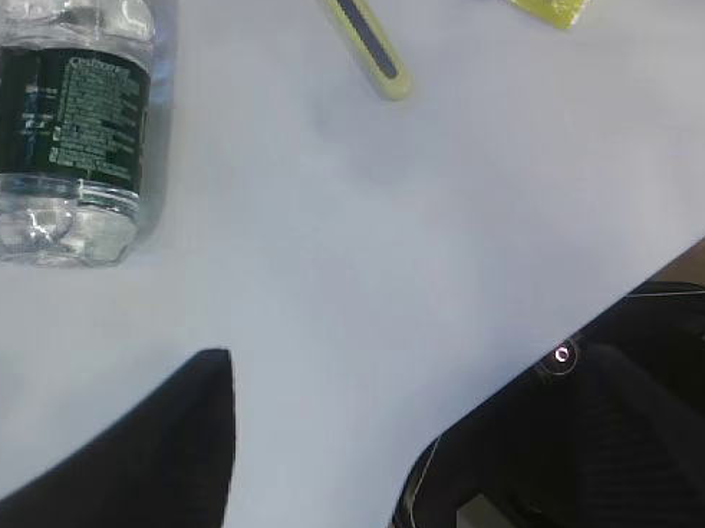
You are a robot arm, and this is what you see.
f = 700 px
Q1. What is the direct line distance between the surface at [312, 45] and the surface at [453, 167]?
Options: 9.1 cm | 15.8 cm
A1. 9.1 cm

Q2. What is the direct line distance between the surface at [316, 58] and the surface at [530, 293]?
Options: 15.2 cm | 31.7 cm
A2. 15.2 cm

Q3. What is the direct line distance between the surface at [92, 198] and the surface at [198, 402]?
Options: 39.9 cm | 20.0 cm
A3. 20.0 cm

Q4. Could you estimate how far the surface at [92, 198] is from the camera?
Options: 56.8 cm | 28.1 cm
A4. 28.1 cm

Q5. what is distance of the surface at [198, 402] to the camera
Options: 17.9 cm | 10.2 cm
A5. 10.2 cm

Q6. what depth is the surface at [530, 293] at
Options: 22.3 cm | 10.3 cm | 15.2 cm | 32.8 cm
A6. 32.8 cm

